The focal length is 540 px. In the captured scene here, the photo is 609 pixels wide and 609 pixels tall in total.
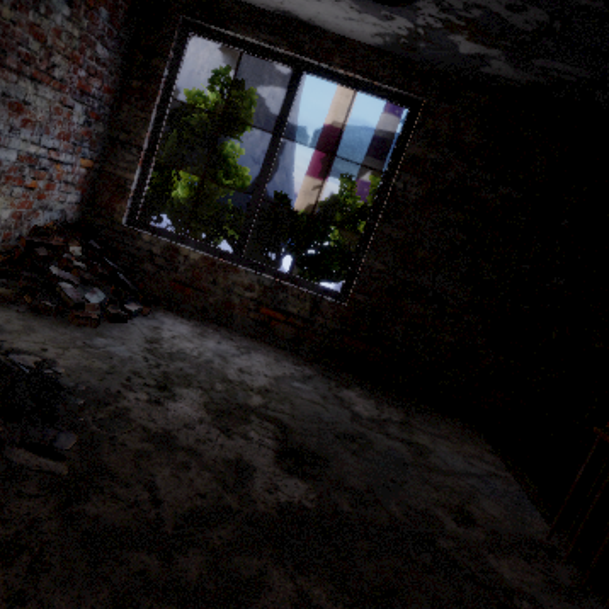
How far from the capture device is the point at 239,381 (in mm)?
4460

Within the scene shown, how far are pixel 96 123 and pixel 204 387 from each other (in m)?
3.07

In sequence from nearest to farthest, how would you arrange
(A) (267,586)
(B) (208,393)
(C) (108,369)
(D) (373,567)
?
(A) (267,586) < (D) (373,567) < (C) (108,369) < (B) (208,393)

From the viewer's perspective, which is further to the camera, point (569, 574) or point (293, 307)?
point (293, 307)

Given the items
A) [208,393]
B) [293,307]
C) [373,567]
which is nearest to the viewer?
[373,567]

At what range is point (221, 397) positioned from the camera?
4.00 meters

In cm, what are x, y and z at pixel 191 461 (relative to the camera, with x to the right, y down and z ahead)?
(-63, 87, 292)

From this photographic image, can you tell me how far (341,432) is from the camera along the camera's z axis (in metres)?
4.17

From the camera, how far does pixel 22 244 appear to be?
4672 millimetres

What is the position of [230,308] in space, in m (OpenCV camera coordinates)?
(-0.84, 0.07, 5.96)

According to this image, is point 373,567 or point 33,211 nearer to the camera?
point 373,567

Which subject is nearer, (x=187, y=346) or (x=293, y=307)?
(x=187, y=346)

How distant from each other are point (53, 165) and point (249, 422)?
9.96 ft

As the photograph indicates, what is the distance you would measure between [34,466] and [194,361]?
223 cm

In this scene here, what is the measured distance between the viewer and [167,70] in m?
5.71

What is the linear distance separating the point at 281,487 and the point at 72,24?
402 cm

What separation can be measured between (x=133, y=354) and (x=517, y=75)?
162 inches

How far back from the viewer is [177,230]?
21882 millimetres

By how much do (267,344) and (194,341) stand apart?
3.53ft

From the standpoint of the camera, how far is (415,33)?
191 inches

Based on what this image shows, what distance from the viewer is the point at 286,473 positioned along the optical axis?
3200 millimetres

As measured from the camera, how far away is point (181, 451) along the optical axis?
299 cm

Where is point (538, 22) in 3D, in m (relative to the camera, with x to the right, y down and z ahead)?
(1.59, -1.93, 3.96)
